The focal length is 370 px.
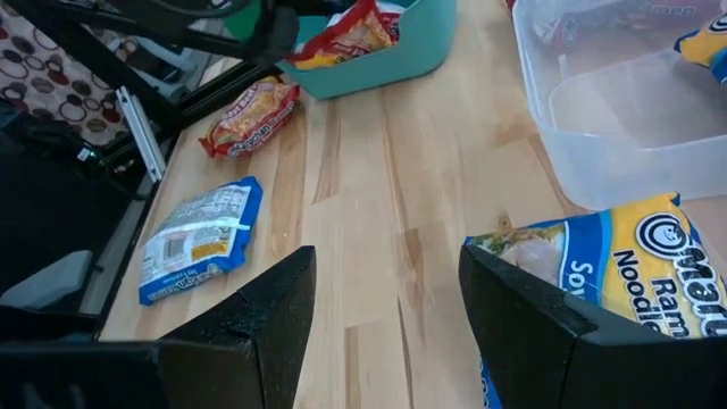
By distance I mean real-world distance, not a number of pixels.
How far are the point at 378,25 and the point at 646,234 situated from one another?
25.7 cm

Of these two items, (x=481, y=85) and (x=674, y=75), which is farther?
(x=481, y=85)

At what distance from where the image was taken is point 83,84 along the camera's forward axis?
232.9 cm

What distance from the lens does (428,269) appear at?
0.840ft

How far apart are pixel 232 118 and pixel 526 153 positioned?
0.337 m

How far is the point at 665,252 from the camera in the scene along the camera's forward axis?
6.43 inches

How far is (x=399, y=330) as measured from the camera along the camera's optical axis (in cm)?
24.3

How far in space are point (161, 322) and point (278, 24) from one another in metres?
0.302

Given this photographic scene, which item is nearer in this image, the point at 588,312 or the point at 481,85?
the point at 588,312

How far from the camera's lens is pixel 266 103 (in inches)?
17.43

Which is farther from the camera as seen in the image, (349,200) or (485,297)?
(349,200)

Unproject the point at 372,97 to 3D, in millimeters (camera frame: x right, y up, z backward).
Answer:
(13, 114, -403)

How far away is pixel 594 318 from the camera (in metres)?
0.066

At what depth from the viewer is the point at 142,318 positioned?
0.388 meters

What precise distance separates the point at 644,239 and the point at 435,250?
0.402 ft

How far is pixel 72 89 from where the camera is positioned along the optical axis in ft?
7.513

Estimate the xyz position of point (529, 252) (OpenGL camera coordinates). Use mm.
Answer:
(88, -26, -193)
